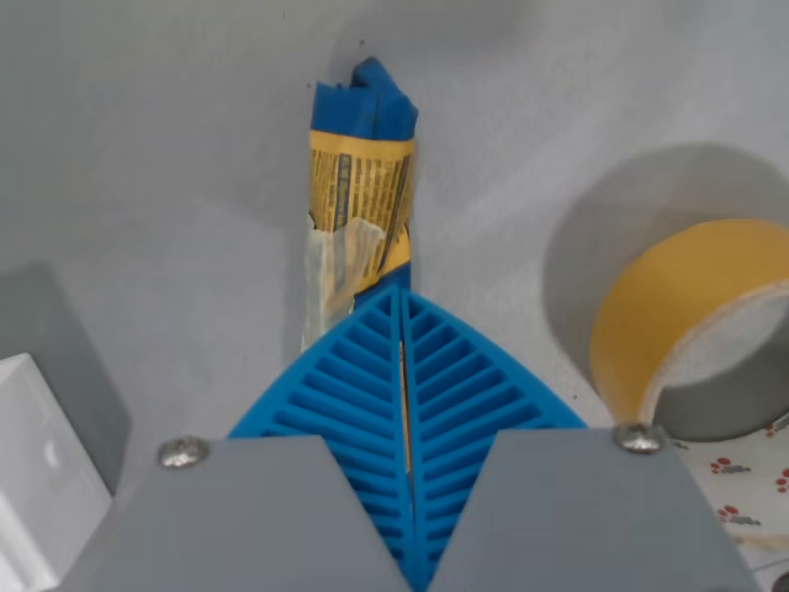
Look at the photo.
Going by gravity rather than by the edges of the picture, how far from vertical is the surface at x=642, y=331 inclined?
0°
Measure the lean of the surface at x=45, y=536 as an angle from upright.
1°
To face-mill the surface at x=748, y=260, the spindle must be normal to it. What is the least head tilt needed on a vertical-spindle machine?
88°
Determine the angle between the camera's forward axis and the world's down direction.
23°
